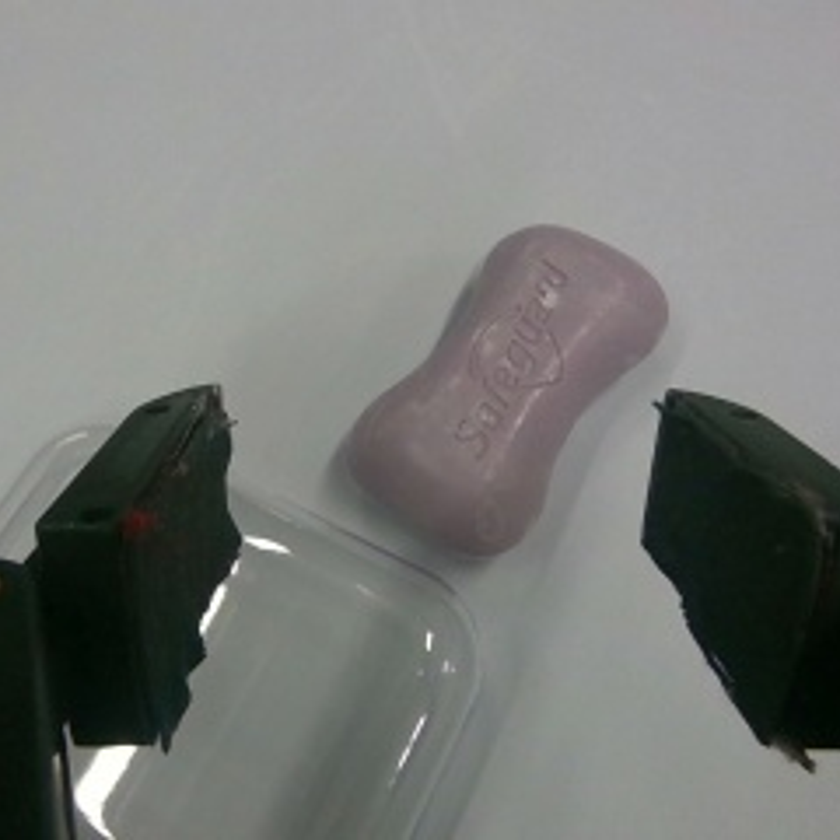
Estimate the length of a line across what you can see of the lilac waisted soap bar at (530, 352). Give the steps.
Physical size: about 8.8 cm
Endpoints: (409, 521), (608, 246)
Apparent size = sqrt((608 - 409)^2 + (521 - 246)^2) = 339 px
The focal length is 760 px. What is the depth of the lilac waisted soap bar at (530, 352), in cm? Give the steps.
Distance from the camera = focal length * physical size / apparent size = 760 * 8.8 / 339 = 19.7 cm
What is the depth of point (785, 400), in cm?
20.5
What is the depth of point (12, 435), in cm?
22.9
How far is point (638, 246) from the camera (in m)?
0.229
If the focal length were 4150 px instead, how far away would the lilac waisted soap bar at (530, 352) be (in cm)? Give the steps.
Distance from the camera = focal length * physical size / apparent size = 4150 * 8.8 / 339 = 107.7 cm
